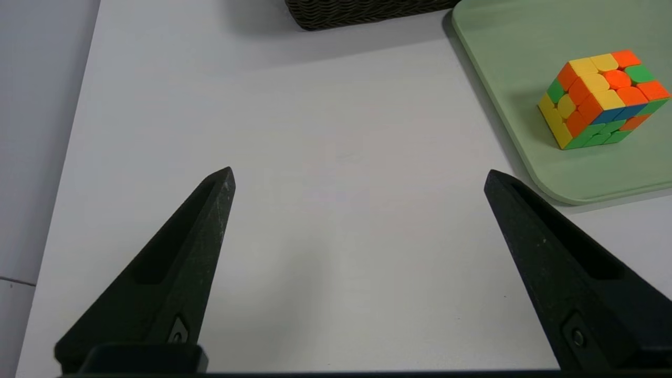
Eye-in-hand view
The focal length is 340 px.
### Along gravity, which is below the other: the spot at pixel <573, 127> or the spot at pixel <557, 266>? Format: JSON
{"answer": "spot at pixel <573, 127>"}

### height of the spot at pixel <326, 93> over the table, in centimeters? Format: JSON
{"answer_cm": 0.0}

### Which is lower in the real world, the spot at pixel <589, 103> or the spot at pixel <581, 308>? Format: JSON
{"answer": "spot at pixel <589, 103>"}

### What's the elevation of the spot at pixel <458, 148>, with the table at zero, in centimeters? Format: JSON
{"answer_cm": 0.0}

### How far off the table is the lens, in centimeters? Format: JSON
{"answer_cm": 26.7}

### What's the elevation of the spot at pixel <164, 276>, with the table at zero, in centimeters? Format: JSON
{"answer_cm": 19.2}

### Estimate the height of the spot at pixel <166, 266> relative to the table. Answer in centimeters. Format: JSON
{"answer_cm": 19.1}

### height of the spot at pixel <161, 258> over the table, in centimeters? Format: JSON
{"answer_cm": 18.9}

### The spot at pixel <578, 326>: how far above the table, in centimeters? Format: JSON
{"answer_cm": 18.0}

